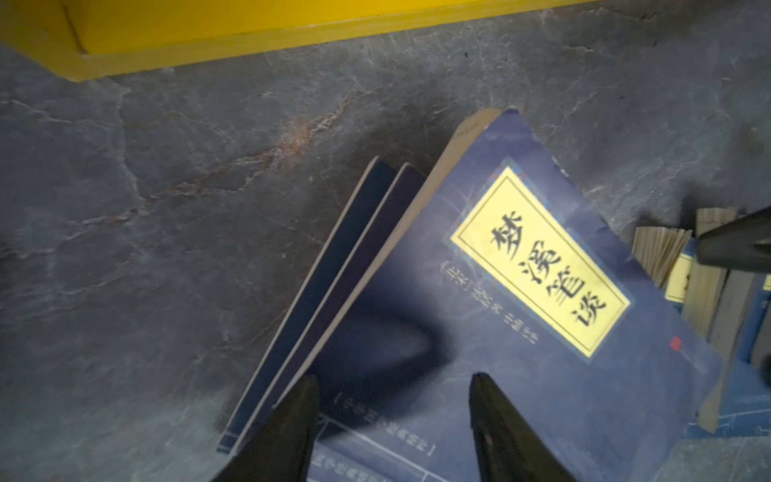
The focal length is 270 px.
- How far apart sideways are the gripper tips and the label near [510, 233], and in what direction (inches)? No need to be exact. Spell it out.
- Right two inches.
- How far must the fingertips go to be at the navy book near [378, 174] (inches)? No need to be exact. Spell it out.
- Three inches.
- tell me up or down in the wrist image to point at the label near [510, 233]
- Up.
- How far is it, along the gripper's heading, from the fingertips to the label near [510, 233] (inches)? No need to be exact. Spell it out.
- One inch.
